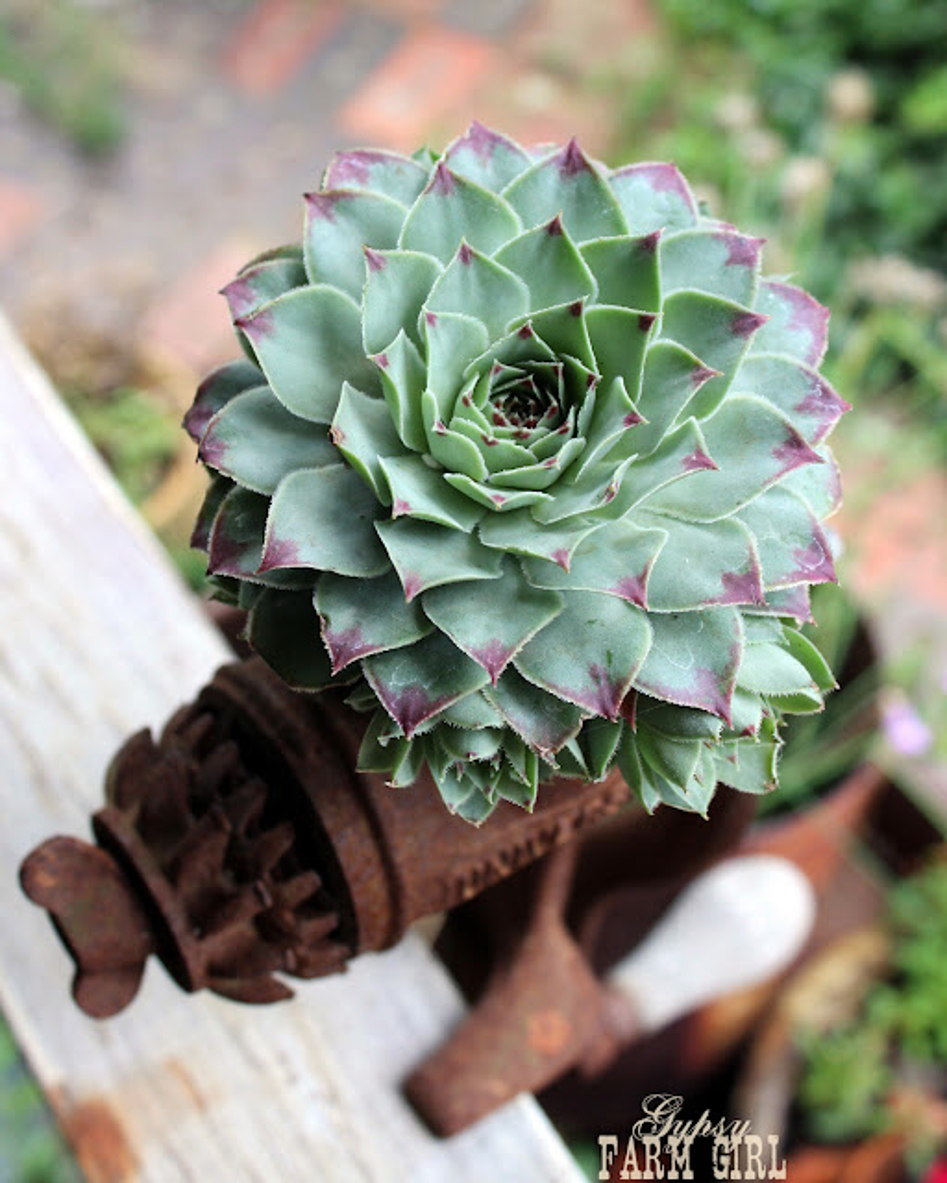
Between the rusty metal object at pixel [270, 849] and the brick at pixel [417, 87], what's closest to the camera? Answer in JSON. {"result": "rusty metal object"}
Quick one: depth of the green succulent rosette in centimeters? Answer in JSON. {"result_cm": 35.6}
Could you estimate how far the pointed leaf at pixel [738, 461] is from the camera in centimeters? Answer in JSON. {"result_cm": 36.5}
What depth would a depth sensor at the camera report for the spot at [748, 267] in centimeters? Answer in JSON. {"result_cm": 37.3}
Tell me the distance from the camera to the spot at [332, 858]. I need it in centimeters. Answer in JSON. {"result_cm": 40.0}
